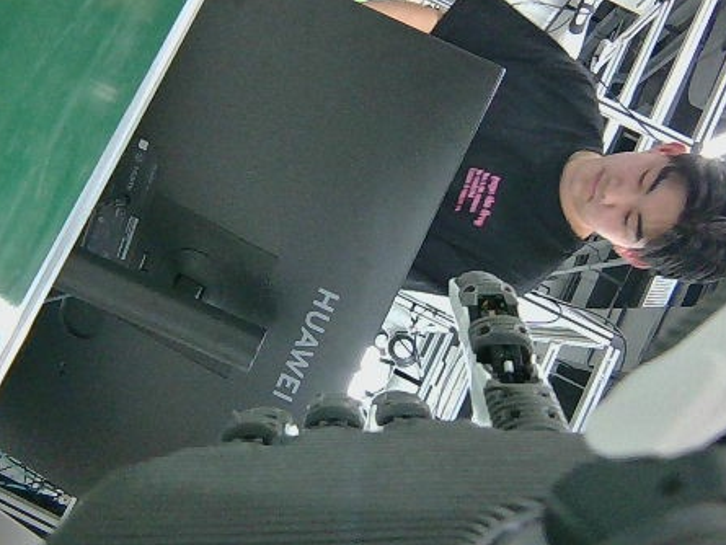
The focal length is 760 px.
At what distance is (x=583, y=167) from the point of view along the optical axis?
3.807 ft

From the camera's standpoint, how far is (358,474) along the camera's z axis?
8.7 cm

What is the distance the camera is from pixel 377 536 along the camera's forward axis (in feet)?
0.254

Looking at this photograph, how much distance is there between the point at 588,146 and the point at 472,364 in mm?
1085

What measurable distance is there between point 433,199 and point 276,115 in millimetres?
144

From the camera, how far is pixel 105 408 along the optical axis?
698 mm

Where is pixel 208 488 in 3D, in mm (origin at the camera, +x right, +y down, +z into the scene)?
(-17, 24, 85)

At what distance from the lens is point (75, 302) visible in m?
0.690

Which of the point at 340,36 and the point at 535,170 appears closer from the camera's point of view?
the point at 340,36

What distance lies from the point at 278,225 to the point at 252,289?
0.059m

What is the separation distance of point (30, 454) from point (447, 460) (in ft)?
2.429

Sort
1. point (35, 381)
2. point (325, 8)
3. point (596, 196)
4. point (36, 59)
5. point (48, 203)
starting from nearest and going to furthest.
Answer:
point (36, 59), point (48, 203), point (325, 8), point (35, 381), point (596, 196)

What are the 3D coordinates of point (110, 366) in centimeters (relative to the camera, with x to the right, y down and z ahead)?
(-23.0, 8.5, 68.9)

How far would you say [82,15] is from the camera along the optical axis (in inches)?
7.94

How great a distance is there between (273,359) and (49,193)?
16.46 inches

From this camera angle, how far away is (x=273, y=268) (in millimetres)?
627

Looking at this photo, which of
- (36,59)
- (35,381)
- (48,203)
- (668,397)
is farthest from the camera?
(35,381)

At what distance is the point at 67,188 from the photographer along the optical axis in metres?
0.248

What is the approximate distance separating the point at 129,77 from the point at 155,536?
20.3 cm

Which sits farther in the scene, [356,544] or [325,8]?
[325,8]

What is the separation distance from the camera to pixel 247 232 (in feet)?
2.056

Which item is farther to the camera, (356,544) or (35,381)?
(35,381)

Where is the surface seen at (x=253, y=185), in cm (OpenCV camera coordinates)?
(-9.0, -7.2, 61.8)
